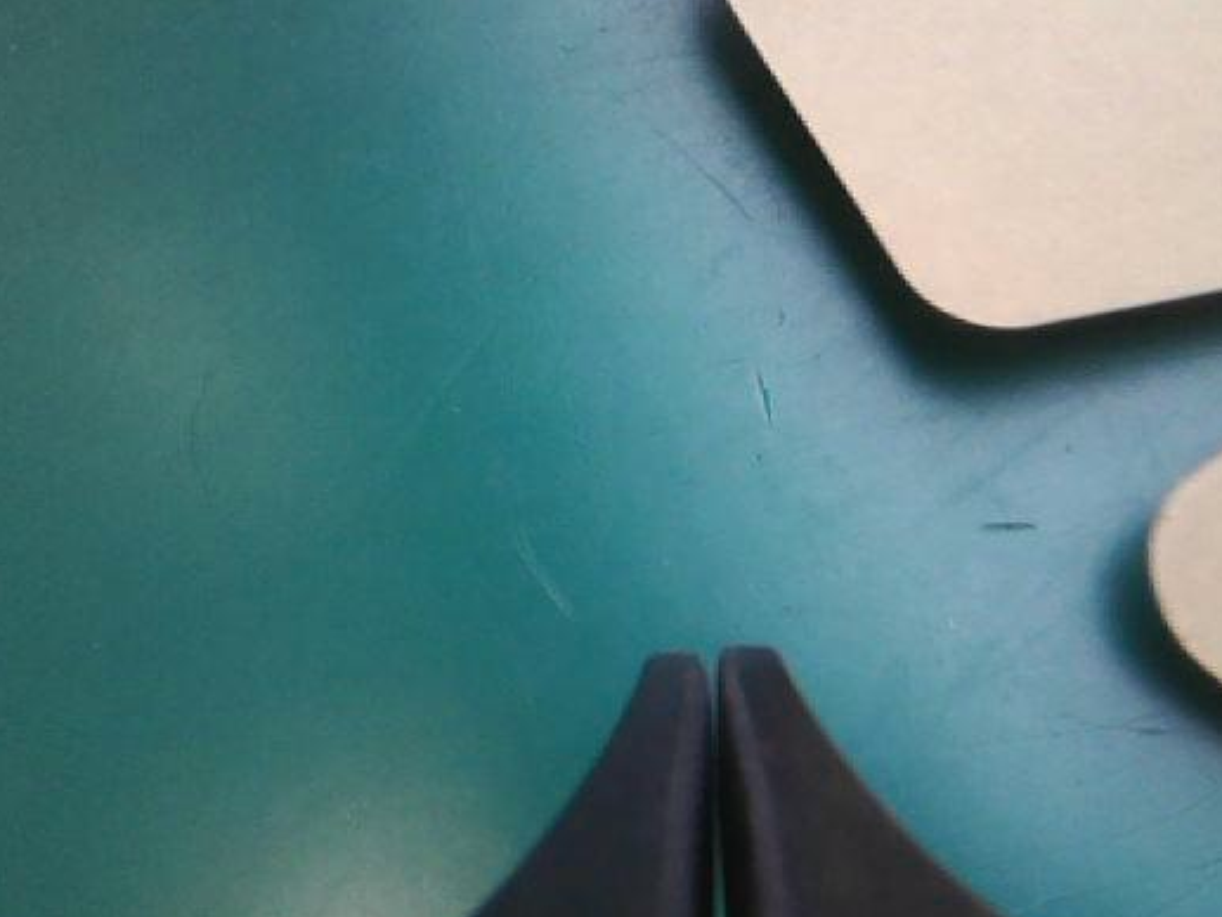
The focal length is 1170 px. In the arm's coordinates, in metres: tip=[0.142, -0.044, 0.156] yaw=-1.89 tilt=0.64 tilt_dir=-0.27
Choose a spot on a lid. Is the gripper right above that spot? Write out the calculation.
Lid: pixel (1135, 86)
Where the gripper would land: (731, 749)
Gap right in the picture ≈ 0.085 m
Gap up in the picture ≈ 0.126 m
Picture right, in the arm's axes = (cos(yaw), sin(yaw)) = (cos(-1.89), sin(-1.89)) = (-0.314, -0.949)
Picture up, in the arm's axes = (-sin(yaw), cos(yaw)) = (0.949, -0.314)
Move = gap right × picture right + gap up × picture up = 0.085 × (-0.314, -0.949) + 0.126 × (0.949, -0.314) = (0.093, -0.120) m
Goal = tip + move = (0.142, -0.044) + (0.093, -0.120) = (0.235, -0.164) m
Length of the move = √(0.093² + (-0.120)²) = 0.152 m
Lined up (within 0.02 m)? 0.152 ≥ 0.02, so no
